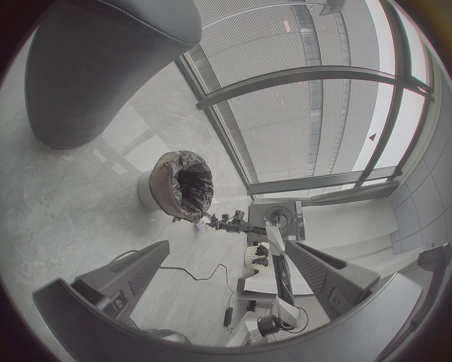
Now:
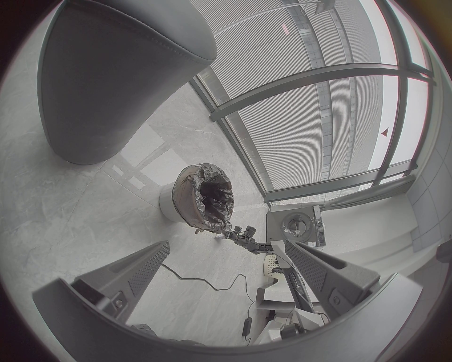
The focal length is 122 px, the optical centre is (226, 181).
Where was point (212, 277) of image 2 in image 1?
[192, 266]
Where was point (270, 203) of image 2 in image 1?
[254, 196]
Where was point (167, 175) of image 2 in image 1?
[148, 162]
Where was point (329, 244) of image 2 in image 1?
[309, 239]
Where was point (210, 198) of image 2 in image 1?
[190, 186]
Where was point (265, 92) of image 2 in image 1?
[255, 84]
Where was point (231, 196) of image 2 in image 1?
[211, 186]
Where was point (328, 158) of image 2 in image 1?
[314, 157]
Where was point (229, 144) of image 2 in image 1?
[215, 134]
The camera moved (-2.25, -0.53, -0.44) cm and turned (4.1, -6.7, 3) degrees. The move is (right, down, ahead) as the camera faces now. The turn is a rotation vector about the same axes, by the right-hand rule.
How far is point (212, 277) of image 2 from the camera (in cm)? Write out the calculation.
Same point in image 1: (192, 266)
Lens distortion: too large to triangulate
Estimated depth ≈ 61.4 cm
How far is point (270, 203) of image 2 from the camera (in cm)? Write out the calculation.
Same point in image 1: (254, 196)
Lens distortion: small
With the camera's turn undone = (254, 196) rotated by (-4.1, 6.7, -3) degrees = (271, 204)
Shift in x = 271 - 270 = 1 px, too small to triangulate
Estimated depth ≈ 194.5 cm
